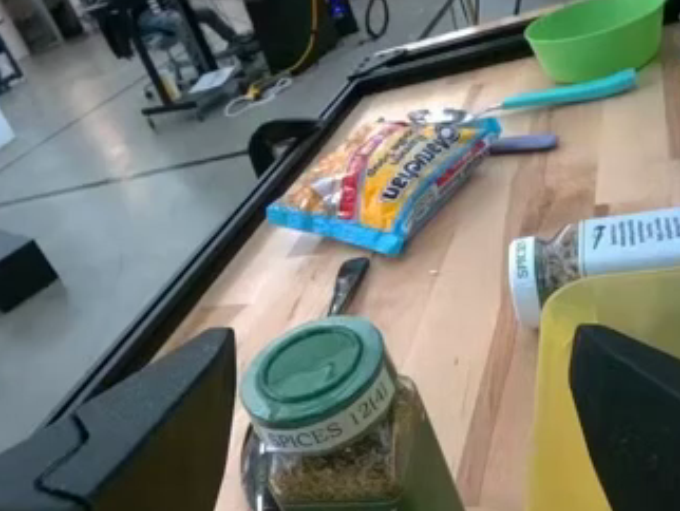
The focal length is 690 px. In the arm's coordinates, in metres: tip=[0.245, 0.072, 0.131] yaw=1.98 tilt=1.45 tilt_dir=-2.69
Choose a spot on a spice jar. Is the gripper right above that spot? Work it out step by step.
Spice jar: at (336, 461)
Spot straight below the gripper: below the picture
Offset right in the picture ≈ -0.041 m
Offset up in the picture ≈ 0.059 m
Picture right, in the arm's axes = (cos(yaw), sin(yaw)) = (cos(1.98), sin(1.98)) = (-0.398, 0.917)
Picture up, in the arm's axes = (-sin(yaw), cos(yaw)) = (-0.917, -0.398)
Move = offset right * picture right + offset up * picture up = -0.041 * (-0.398, 0.917) + 0.059 * (-0.917, -0.398) = (-0.038, -0.061) m
Goal = tip + move = (0.245, 0.072) + (-0.038, -0.061) = (0.207, 0.011) m
Length of the move = sqrt((-0.038)^2 + (-0.061)^2) = 0.072 m
Lined up (within 0.02 m)? 0.072 >= 0.02, so no
